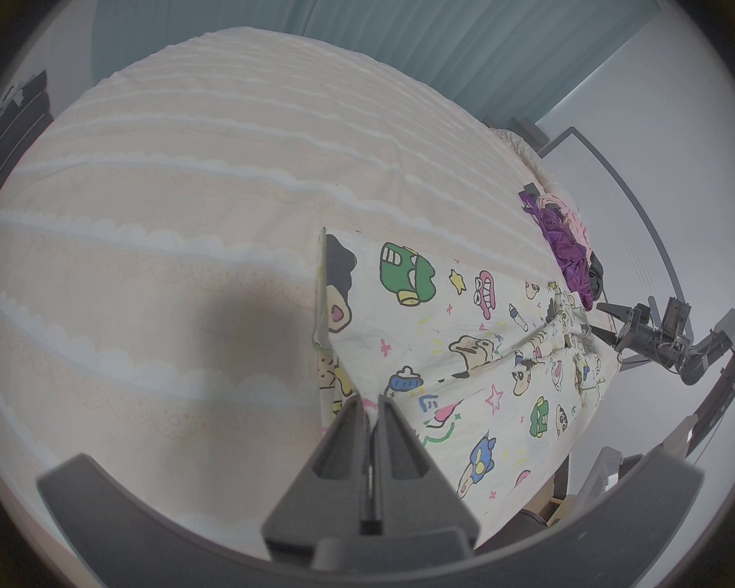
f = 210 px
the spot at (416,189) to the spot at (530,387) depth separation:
64 mm
